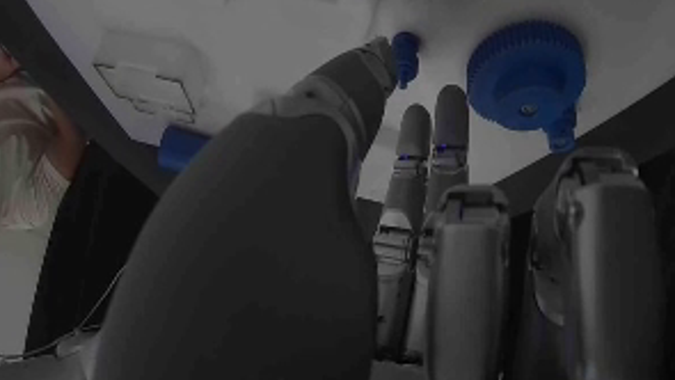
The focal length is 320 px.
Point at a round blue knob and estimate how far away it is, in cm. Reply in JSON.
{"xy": [525, 74], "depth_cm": 12.1}
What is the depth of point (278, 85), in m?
0.19
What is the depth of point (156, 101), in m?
0.20
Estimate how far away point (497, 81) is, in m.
0.13
